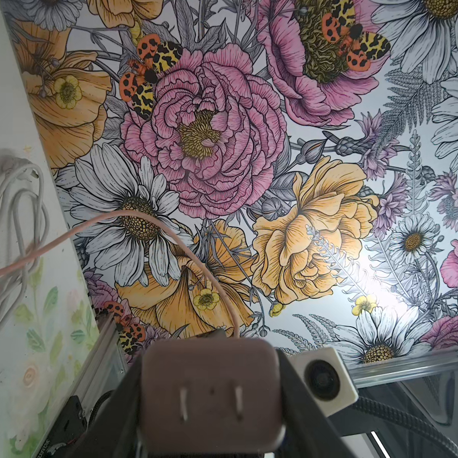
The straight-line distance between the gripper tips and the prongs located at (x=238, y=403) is 1 inch.
